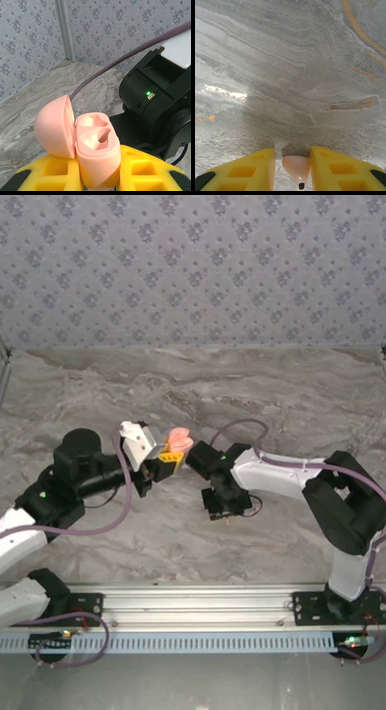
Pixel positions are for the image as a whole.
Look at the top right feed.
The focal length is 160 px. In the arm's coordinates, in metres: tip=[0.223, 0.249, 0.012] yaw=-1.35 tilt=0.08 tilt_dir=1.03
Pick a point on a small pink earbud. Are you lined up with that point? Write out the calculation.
Small pink earbud: at (296, 165)
Going straight down, the gripper lands at: (292, 154)
Error right in the picture ~ 0.003 m
Error up in the picture ~ -0.004 m
Picture right, in the arm's axes = (cos(yaw), sin(yaw)) = (cos(-1.35), sin(-1.35)) = (0.219, -0.976)
Picture up, in the arm's axes = (-sin(yaw), cos(yaw)) = (0.976, 0.219)
Move = error right * picture right + error up * picture up = 0.003 * (0.219, -0.976) + (-0.004) * (0.976, 0.219) = (-0.003, -0.004) m
Goal = tip + move = (0.223, 0.249) + (-0.003, -0.004) = (0.220, 0.245) m
Distance to move = sqrt((-0.003)**2 + (-0.004)**2) = 0.005 m
Lined up (within 0.02 m)? 0.005 < 0.02, so yes
